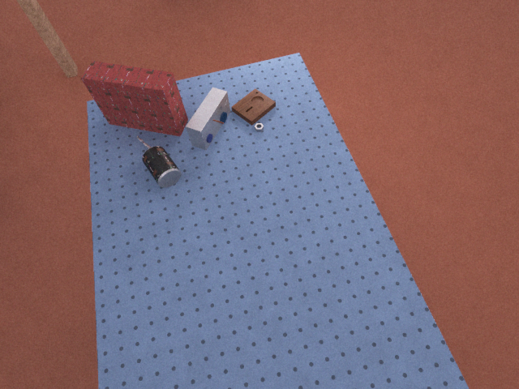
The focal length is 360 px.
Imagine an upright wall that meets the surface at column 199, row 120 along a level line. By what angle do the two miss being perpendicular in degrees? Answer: 0
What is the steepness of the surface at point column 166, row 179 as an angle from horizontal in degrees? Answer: 89
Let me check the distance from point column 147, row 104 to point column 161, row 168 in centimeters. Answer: 20.4
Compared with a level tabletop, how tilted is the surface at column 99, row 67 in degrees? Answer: 0
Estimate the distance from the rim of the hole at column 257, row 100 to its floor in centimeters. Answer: 0.5
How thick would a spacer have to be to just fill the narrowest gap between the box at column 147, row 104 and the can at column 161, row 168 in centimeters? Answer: 8.3
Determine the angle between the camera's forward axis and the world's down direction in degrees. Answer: 30
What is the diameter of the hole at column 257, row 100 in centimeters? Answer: 4.1
